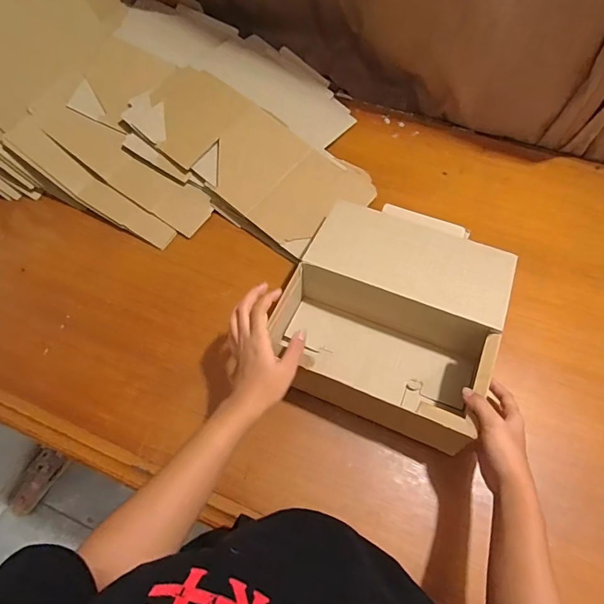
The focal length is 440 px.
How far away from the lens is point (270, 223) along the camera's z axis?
2.294ft

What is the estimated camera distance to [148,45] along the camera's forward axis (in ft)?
2.599

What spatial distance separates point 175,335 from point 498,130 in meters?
0.660

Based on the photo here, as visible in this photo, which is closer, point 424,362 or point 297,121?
point 424,362

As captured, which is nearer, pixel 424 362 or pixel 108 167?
pixel 424 362

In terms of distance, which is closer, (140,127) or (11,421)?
(11,421)

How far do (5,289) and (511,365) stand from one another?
0.775 m

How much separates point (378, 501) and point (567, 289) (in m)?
0.429

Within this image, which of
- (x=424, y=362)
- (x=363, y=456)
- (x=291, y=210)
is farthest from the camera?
(x=291, y=210)

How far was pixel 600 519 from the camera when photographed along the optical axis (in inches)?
20.63

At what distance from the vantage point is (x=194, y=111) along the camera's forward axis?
75.3cm

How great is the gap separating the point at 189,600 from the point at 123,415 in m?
0.438

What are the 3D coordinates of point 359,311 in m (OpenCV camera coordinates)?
(0.090, 0.014, 0.678)

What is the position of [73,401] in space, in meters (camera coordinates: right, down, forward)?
(-0.319, 0.139, 0.609)

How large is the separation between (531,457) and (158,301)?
1.883 feet

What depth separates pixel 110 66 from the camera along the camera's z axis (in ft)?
2.521

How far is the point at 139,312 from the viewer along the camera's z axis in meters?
0.673

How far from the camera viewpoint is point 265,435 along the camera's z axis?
1.864 feet

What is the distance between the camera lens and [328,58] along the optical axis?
0.907 meters

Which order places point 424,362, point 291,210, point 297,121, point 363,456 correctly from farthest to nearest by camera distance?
point 297,121, point 291,210, point 424,362, point 363,456

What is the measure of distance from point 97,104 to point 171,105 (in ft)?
0.401

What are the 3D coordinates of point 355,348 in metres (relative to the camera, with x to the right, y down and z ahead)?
(0.080, 0.069, 0.646)

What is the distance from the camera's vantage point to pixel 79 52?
29.49 inches
